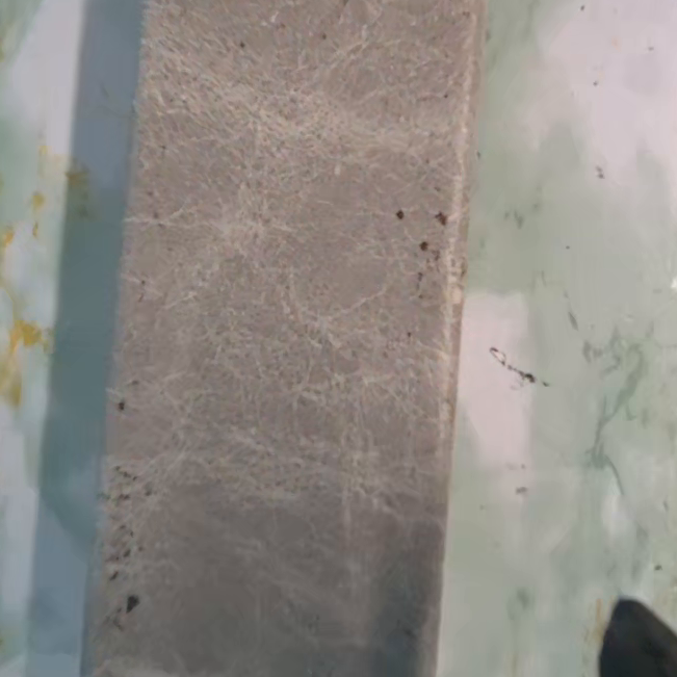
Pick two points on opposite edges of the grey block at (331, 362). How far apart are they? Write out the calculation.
Physical size ≈ 6.5 cm
Endpoints: (115, 345), (456, 372)
Size in the image = √((456 - 115)² + (372 - 345)²) = 342 px
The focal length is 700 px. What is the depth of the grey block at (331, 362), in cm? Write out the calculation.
Depth = focal length · physical size / size in the image = 700 · 6.5 / 342 = 13.3 cm
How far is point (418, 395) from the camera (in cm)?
13.0
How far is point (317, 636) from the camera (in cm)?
12.9
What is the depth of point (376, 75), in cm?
13.3
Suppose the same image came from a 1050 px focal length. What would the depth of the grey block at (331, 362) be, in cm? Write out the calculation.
Depth = focal length · physical size / size in the image = 1050 · 6.5 / 342 = 20.0 cm
